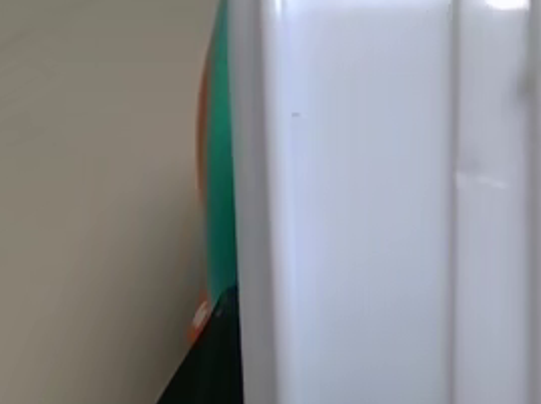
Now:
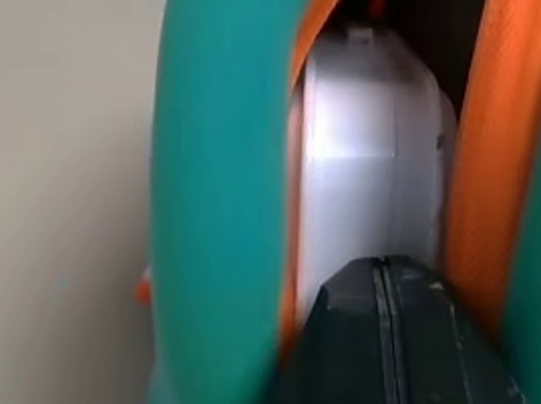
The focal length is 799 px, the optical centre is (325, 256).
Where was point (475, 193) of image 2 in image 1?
moved
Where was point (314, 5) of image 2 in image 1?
hidden
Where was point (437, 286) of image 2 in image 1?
moved
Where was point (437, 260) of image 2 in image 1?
moved
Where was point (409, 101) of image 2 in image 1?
moved
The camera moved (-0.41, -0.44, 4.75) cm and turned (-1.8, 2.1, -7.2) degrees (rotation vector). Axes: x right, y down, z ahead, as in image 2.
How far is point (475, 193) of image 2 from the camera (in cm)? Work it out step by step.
Same point in image 1: it moved, so can't triangulate
Depth by eye ~ 10.3 cm
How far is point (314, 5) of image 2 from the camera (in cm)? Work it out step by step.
Same point in image 1: hidden, so can't triangulate
Depth by eye ~ 11.6 cm
